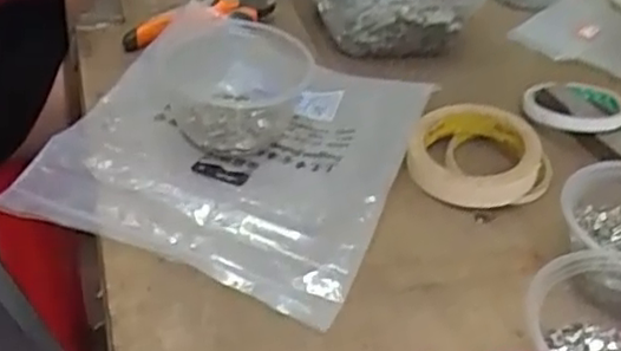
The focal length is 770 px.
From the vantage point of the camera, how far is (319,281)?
48.7 cm

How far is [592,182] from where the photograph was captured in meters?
0.516

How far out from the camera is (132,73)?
0.615m

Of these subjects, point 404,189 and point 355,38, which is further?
point 355,38

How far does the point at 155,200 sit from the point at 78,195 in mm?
51

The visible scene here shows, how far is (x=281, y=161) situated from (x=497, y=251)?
170 mm

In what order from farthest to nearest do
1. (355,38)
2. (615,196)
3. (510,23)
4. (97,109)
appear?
(510,23) → (355,38) → (97,109) → (615,196)

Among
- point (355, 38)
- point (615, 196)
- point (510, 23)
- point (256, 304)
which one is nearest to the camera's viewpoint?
point (256, 304)

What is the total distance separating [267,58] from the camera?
0.619 meters

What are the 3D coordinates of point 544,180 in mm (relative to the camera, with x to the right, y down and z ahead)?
(178, 4, 584)

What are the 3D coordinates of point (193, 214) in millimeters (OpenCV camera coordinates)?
(-79, 26, 525)

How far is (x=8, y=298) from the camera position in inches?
32.61

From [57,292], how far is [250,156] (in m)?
0.726

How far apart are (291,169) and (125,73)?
157 millimetres

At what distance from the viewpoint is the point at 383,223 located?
53.0 centimetres

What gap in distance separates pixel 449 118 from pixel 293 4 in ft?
0.773

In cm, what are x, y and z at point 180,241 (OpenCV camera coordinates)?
(-8.4, 4.3, 50.1)

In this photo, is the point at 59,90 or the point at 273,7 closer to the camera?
the point at 273,7

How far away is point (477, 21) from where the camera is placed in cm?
79.1

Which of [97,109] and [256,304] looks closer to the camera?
[256,304]

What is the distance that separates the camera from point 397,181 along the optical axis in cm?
56.6

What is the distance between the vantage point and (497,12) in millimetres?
800

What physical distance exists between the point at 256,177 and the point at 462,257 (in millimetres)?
156
